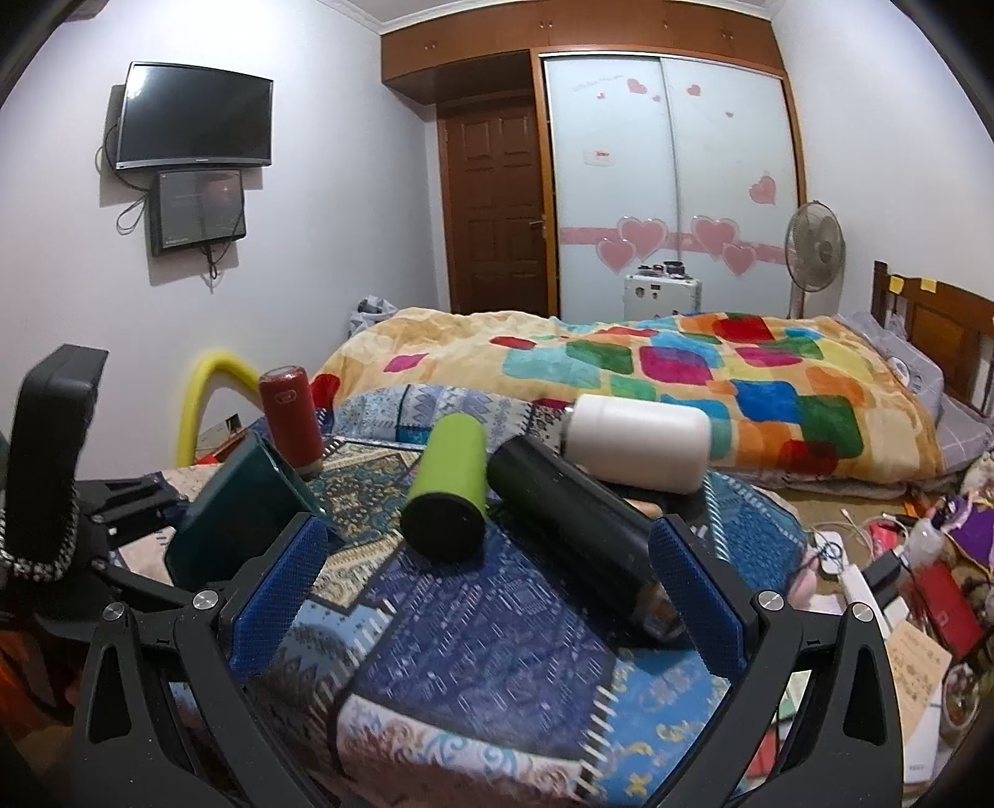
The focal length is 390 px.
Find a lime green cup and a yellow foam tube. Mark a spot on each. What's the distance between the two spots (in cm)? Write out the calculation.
Lime green cup: at (448, 491), depth ≈ 26.4 cm
Yellow foam tube: at (192, 399), depth ≈ 105.8 cm
Difference across the image ≈ 100.4 cm
Depth difference = 105.8 − 26.4 = 79.4 cm
Distance = √(difference across the image² + depth difference²) = √(100.4² + 79.4²) = 128.0 cm
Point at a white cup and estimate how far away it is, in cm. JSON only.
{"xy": [640, 445], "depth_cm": 31.5}
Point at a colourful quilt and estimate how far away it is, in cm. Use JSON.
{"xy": [684, 373], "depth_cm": 71.5}
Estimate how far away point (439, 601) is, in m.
0.245
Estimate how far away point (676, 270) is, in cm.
163.2
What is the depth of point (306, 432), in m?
0.397
